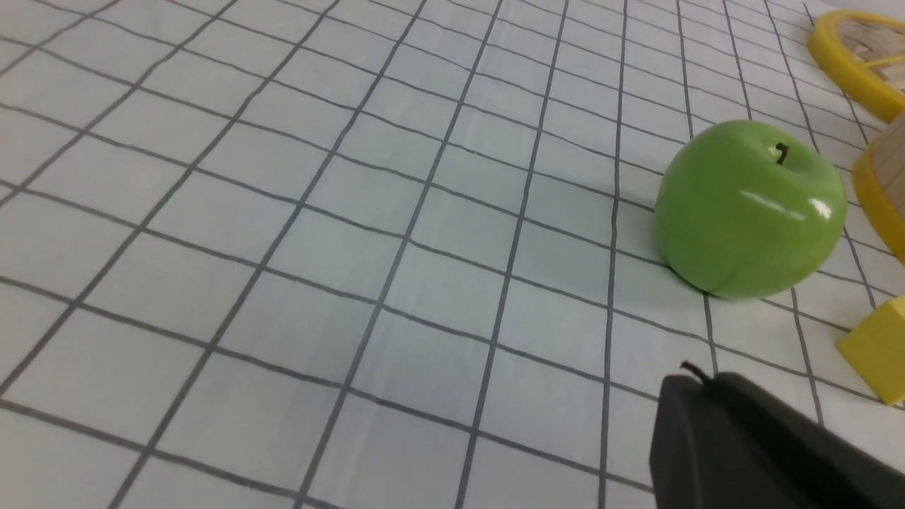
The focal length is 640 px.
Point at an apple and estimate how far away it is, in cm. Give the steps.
Position in the image: (750, 208)
Opposite edges: (670, 164), (822, 263)
Span in the image = √((822 - 670)² + (263 - 164)²) = 181 px
Physical span ≈ 7.5 cm
Distance from the camera = focal length × physical span / span in the image = 640 × 7.5 / 181 = 26.5 cm
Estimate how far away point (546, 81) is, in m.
0.397
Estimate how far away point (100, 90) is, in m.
0.286
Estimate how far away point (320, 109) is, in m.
0.319
